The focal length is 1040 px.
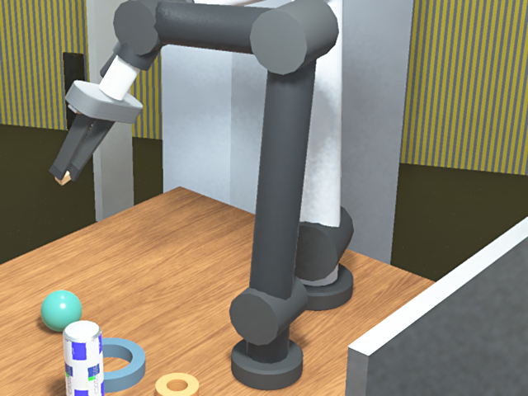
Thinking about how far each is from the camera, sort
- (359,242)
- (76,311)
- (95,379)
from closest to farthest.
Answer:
(95,379)
(76,311)
(359,242)

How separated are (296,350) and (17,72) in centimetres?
349.8

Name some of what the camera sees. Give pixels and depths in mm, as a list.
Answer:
- ball [60, 310]: 1656 mm

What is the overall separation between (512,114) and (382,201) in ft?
4.49

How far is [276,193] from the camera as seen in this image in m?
1.44

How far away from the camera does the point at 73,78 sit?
4.72 m

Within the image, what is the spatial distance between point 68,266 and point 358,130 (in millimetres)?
1364

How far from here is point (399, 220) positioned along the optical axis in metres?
4.08

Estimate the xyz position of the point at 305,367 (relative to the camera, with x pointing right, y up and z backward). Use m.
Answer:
(0.065, -0.263, -1.619)

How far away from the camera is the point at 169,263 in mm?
1914

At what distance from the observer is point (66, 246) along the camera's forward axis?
6.448ft

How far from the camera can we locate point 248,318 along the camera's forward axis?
1.53 m

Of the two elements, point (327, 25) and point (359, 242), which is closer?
point (327, 25)

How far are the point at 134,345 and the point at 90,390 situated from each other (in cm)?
16.5

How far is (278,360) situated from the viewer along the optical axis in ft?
5.14

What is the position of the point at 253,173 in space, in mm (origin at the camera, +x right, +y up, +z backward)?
(-27, 63, -2707)

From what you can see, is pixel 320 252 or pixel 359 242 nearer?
pixel 320 252

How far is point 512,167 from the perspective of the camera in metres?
4.53
